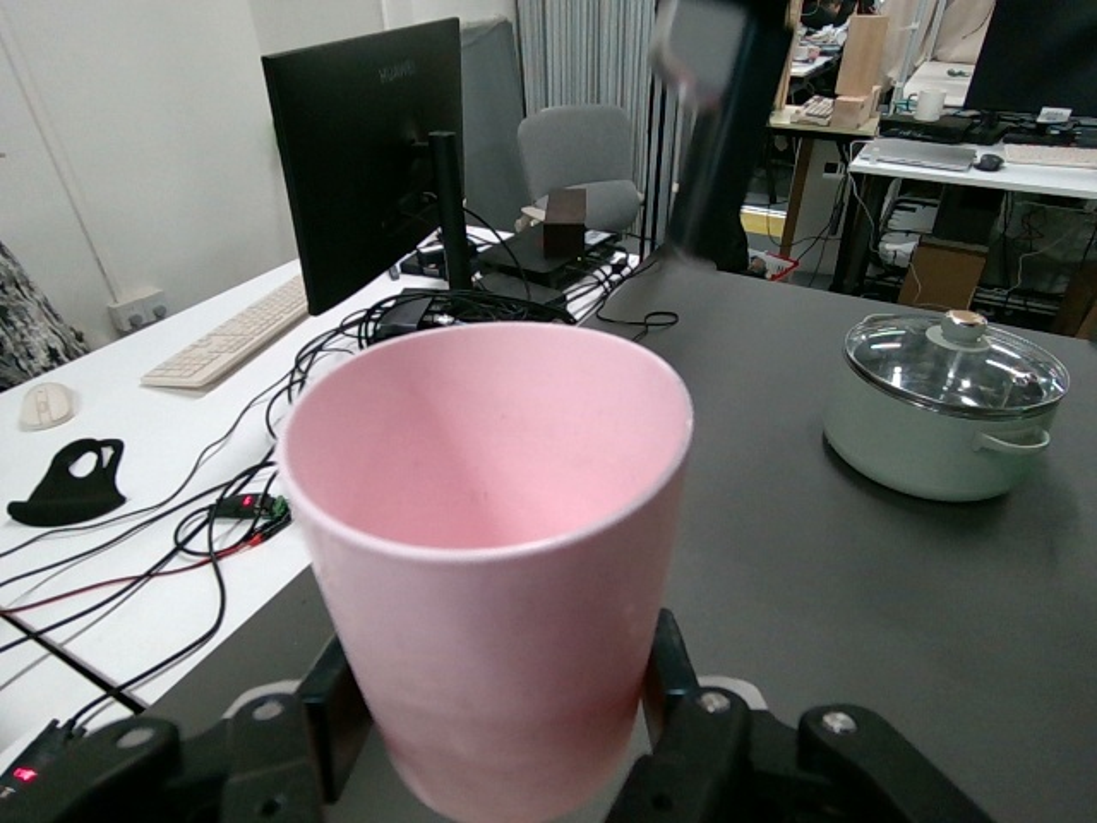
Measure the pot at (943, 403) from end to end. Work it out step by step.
Actual span ≈ 22.2 cm
Opposite edges: (917, 496), (972, 312)
Span in the image = √((972 − 917)² + (496 − 312)²) = 192 px
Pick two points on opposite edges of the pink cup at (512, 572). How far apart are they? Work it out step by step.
Actual span ≈ 5.8 cm
Opposite edges: (308, 539), (659, 597)
Span in the image = √((659 − 308)² + (597 − 539)²) = 356 px
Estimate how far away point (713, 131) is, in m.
0.24
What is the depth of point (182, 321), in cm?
122.6
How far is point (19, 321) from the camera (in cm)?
126.8
